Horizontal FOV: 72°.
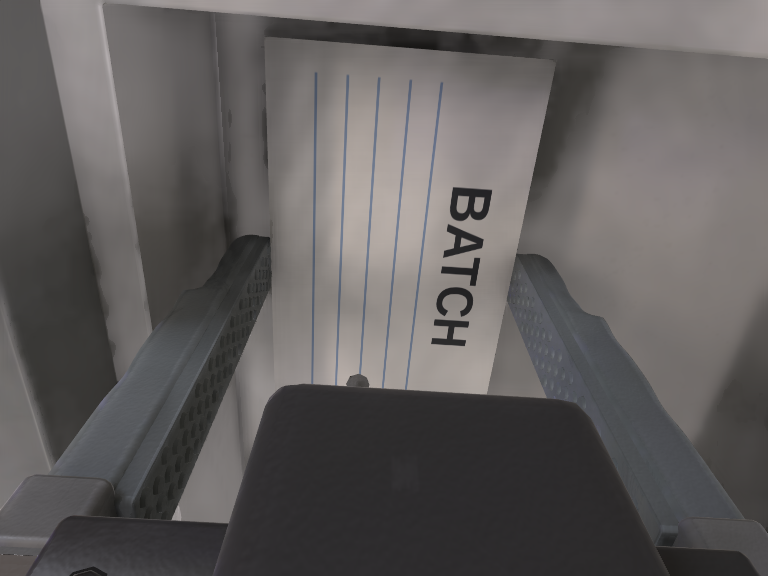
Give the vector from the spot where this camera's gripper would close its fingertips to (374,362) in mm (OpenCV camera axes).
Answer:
(-6, 32, 14)

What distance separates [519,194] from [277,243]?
2.92 inches

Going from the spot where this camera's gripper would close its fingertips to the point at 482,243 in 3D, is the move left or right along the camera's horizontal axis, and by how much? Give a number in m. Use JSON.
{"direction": "right", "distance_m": 0.028}

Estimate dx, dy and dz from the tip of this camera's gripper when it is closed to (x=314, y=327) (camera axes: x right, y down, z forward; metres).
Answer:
(-0.026, 0.019, 0.007)

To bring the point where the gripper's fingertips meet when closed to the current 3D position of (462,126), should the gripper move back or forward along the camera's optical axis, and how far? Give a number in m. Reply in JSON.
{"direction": "back", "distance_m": 0.023}

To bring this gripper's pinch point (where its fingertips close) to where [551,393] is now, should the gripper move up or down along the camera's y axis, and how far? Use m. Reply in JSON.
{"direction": "down", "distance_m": 0.031}

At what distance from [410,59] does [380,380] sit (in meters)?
0.10

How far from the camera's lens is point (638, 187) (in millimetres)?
187

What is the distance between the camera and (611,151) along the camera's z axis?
18.1cm

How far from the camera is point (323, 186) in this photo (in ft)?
0.50

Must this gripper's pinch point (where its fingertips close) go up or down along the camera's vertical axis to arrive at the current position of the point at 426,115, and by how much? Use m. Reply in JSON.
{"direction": "up", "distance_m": 0.041}

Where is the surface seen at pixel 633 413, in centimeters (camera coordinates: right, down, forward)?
(4.7, 2.4, 9.9)

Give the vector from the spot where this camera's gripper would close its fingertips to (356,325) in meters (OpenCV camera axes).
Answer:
(-0.012, 0.019, 0.007)

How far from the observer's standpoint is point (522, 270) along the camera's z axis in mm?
157

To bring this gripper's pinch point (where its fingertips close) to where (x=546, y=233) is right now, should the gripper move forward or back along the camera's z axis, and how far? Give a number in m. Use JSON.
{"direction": "forward", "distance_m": 0.027}

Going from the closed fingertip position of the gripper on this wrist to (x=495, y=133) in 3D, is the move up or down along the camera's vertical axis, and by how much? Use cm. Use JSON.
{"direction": "up", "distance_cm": 3.7}

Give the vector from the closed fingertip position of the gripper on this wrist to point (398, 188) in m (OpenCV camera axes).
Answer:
(0.002, -0.023, -0.015)

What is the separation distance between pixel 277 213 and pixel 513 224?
0.233 ft

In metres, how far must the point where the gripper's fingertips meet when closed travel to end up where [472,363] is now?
0.04

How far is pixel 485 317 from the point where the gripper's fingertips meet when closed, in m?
0.04
